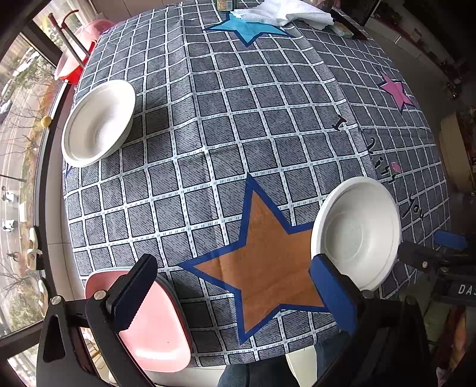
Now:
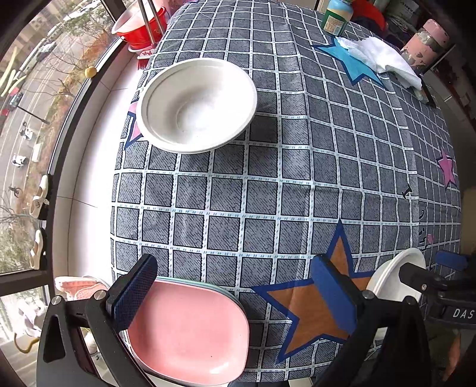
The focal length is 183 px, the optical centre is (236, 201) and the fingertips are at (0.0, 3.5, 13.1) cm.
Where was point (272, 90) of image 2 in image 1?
[163, 84]
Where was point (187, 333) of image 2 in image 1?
[142, 322]
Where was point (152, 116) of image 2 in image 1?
[73, 146]
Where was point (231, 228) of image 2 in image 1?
[145, 213]
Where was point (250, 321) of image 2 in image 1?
[189, 300]
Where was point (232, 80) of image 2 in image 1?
[121, 93]
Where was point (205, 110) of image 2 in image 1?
[110, 125]
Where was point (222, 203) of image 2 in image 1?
[134, 194]
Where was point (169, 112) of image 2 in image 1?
[88, 139]
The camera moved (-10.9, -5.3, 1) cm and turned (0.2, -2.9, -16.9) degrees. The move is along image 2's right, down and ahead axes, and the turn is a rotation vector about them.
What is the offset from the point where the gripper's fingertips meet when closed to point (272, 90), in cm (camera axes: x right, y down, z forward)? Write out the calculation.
Match in image 1: (163, 84)
Lens distortion: too large to triangulate
Depth ~ 24.6 cm
Right of the camera ~ 5.7 cm
Down from the camera ~ -17.5 cm
Offset = (right, down, depth) - fingertips = (5.7, -17.5, 24.6) - (0.0, 3.5, 13.1) = (5.7, -21.0, 11.5) cm
Between the fingers? no
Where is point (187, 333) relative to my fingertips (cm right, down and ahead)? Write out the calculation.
Match in image 1: (142, 322)
Lens distortion: too large to triangulate
Depth ~ 20.3 cm
Right of the camera ~ -7.0 cm
Down from the camera ~ 18.8 cm
Offset = (right, down, depth) - fingertips = (-7.0, 18.8, 20.3) - (0.0, 3.5, 13.1) = (-7.0, 15.3, 7.2) cm
Between the fingers? no
